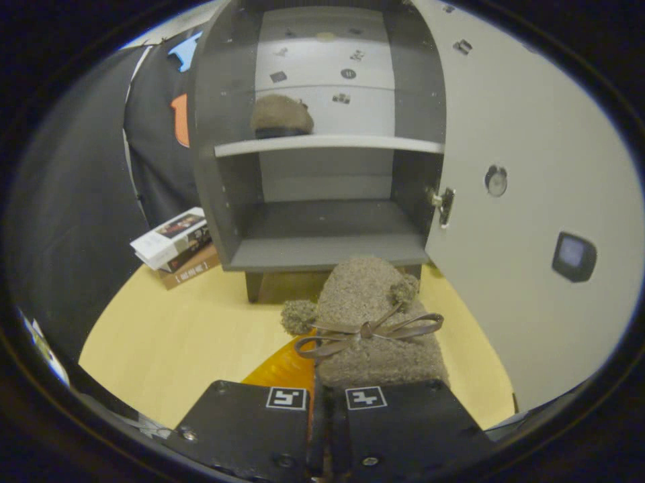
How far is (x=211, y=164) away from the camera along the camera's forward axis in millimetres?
263

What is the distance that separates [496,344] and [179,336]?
0.504 metres

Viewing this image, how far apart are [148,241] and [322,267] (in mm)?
460

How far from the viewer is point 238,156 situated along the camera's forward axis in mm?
362

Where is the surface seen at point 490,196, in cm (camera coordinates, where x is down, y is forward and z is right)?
(-6.0, 18.7, 18.5)

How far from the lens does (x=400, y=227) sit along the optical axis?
1.409 feet

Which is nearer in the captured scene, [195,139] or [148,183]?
[195,139]

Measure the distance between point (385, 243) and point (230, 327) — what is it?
13.23 inches

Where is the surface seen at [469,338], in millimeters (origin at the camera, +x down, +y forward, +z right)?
(203, 303, 273)

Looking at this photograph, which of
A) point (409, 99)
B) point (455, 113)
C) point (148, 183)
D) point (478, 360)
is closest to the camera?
point (455, 113)

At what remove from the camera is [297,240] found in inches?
15.60

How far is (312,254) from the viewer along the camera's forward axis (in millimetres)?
355

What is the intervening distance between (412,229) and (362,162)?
245 millimetres

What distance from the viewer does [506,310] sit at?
160 mm

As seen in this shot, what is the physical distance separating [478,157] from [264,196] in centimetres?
50.2

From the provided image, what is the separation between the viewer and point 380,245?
0.374 m

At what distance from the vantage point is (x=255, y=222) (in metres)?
0.466

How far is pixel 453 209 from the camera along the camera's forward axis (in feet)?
0.867

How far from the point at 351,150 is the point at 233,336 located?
0.538m

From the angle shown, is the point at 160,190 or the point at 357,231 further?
the point at 160,190

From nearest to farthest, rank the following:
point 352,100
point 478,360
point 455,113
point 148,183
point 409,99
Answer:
point 455,113 → point 478,360 → point 409,99 → point 352,100 → point 148,183

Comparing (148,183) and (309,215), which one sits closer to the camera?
(309,215)

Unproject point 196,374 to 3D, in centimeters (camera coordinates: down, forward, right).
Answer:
(24.5, 24.9, -20.7)
